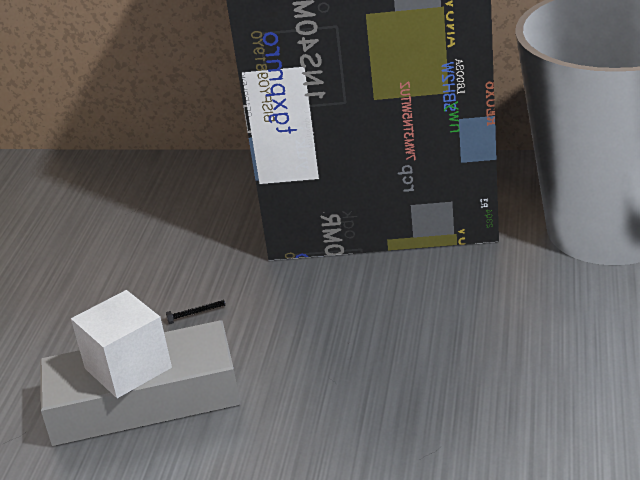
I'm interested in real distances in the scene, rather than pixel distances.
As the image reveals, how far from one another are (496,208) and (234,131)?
16.1cm

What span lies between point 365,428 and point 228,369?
0.181ft

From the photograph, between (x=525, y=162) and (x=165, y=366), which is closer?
(x=165, y=366)

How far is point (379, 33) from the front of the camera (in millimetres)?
475

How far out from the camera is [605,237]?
1.634 ft

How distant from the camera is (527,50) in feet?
1.534

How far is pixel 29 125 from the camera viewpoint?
0.641 metres

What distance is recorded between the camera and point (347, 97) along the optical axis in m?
0.491

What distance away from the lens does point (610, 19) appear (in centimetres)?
51.2

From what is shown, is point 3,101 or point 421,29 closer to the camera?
point 421,29

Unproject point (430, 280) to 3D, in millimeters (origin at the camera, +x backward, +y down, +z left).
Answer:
(-512, 17, -47)

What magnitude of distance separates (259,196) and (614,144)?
0.150 metres

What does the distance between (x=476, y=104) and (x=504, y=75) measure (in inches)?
3.41

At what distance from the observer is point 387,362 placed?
0.471m

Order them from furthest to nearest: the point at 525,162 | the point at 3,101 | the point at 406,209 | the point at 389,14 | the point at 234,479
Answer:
1. the point at 3,101
2. the point at 525,162
3. the point at 406,209
4. the point at 389,14
5. the point at 234,479

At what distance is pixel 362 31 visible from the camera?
1.558ft

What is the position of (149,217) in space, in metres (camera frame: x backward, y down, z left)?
(-0.579, -0.011, 0.081)
